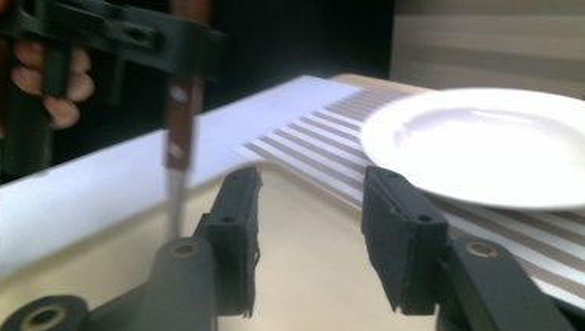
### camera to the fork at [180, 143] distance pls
approximately 16.0 centimetres

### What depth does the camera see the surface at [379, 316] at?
approximately 19.2 centimetres

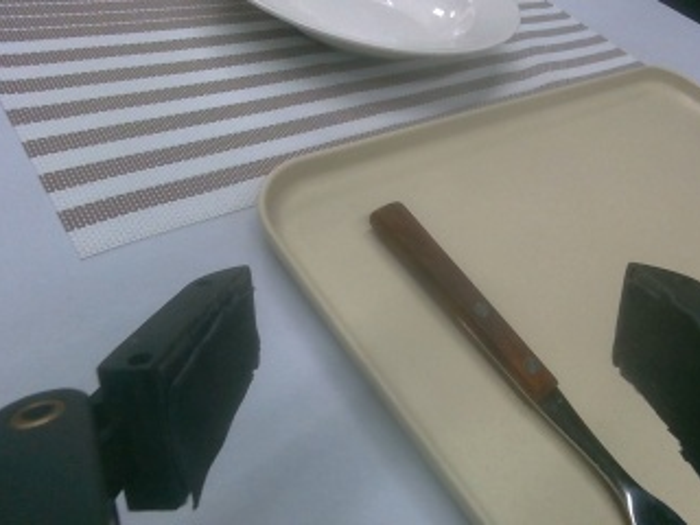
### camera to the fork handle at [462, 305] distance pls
approximately 18.2 centimetres

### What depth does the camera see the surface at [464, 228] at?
approximately 22.0 centimetres

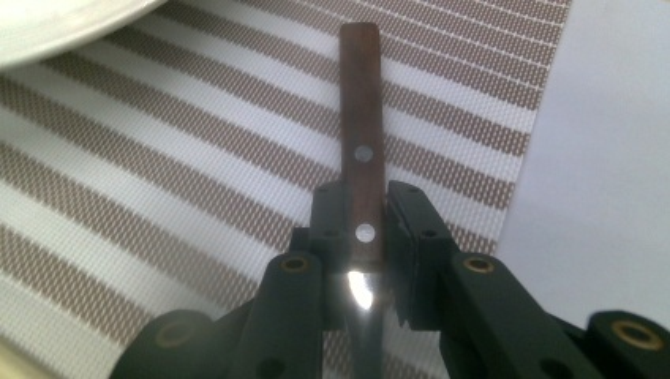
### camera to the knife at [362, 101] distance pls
approximately 9.7 centimetres

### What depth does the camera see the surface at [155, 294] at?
approximately 10.3 centimetres

